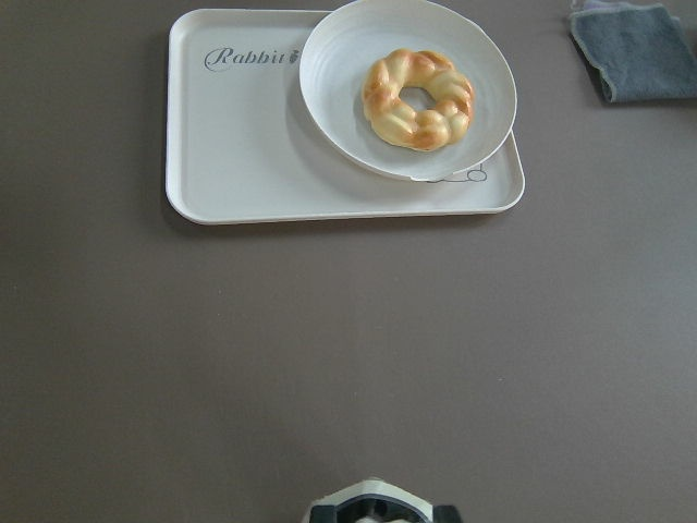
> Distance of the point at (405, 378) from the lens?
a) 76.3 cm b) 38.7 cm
b
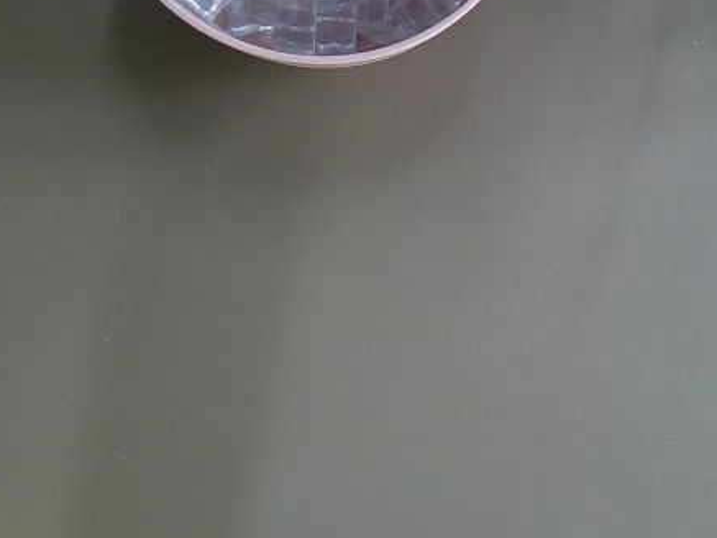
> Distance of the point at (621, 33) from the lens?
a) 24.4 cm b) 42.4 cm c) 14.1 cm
b
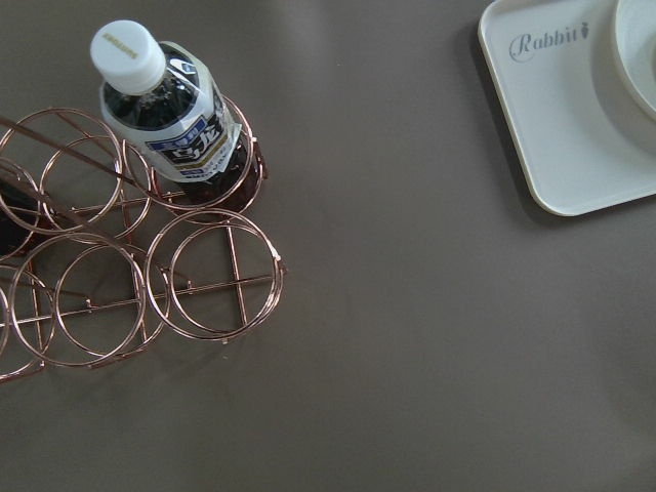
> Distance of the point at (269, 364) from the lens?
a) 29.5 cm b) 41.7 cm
b
